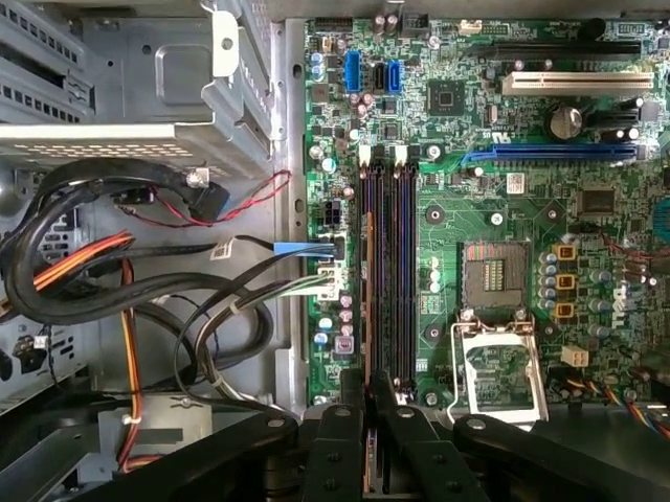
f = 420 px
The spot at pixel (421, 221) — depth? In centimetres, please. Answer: 25.8 centimeters
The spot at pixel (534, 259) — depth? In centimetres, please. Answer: 26.3 centimeters
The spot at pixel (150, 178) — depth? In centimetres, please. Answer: 17.4 centimeters
